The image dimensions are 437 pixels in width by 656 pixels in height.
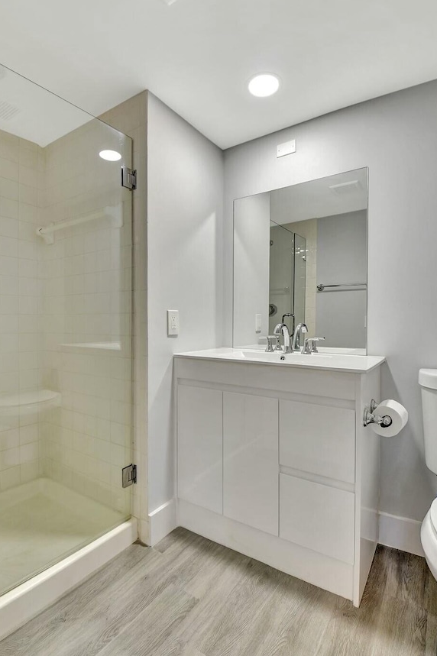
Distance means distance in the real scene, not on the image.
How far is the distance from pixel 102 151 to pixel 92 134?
0.27 ft

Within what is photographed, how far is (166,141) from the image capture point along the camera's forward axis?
1.77m

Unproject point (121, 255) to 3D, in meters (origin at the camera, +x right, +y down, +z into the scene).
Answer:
(-0.48, -0.36, 1.71)

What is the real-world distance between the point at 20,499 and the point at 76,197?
1.36 meters

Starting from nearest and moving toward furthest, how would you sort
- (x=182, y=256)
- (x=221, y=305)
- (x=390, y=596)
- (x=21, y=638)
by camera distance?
(x=21, y=638), (x=390, y=596), (x=182, y=256), (x=221, y=305)

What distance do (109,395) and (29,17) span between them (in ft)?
5.06

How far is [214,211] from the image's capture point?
216 cm

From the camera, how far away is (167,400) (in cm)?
180

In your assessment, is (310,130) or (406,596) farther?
(310,130)

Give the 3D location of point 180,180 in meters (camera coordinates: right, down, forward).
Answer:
(-0.21, -0.80, 1.87)

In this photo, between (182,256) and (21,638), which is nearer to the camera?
(21,638)

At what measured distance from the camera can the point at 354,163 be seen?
1.78 metres

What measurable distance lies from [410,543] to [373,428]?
0.73 m

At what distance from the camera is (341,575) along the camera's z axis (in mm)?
1353

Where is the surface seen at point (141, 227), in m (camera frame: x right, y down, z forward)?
(-0.38, -0.49, 1.68)

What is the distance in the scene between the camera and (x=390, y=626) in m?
1.23

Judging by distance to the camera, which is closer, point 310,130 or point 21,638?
point 21,638

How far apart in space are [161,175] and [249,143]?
72cm

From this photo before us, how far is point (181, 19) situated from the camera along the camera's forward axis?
127 cm

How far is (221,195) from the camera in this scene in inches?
88.1

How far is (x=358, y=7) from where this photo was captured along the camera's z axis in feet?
4.00

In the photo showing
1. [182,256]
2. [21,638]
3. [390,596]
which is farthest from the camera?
[182,256]

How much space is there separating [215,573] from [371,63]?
231 cm
